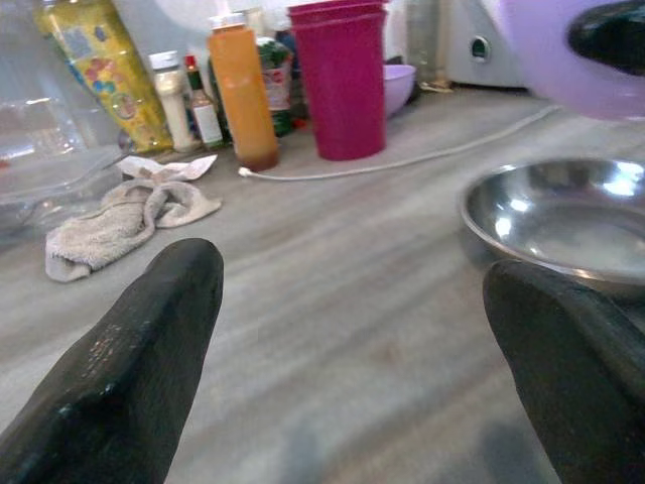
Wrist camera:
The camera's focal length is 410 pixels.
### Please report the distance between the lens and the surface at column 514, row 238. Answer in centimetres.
26.5 centimetres

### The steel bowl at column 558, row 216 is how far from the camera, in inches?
11.0 inches

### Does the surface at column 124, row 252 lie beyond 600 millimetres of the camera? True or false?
false

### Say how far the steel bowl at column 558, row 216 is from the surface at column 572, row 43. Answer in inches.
5.9 inches

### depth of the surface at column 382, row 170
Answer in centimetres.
42.5 centimetres

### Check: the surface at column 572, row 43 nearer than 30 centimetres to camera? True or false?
true

